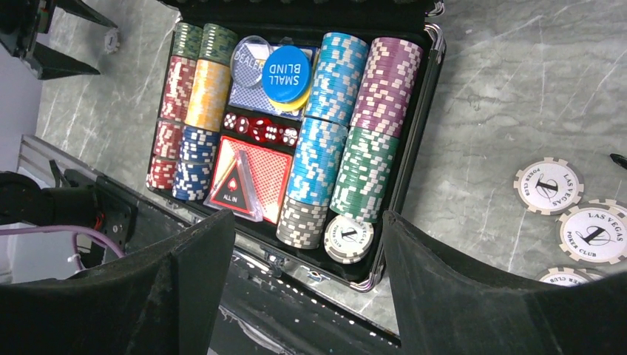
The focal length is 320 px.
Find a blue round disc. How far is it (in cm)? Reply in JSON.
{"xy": [286, 77], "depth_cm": 28.0}
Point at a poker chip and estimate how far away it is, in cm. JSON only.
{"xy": [549, 180], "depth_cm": 21.8}
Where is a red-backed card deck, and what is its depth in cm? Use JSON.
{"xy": [266, 166], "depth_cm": 30.4}
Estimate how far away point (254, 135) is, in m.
0.314
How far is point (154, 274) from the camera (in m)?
0.078
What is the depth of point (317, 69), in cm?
26.0
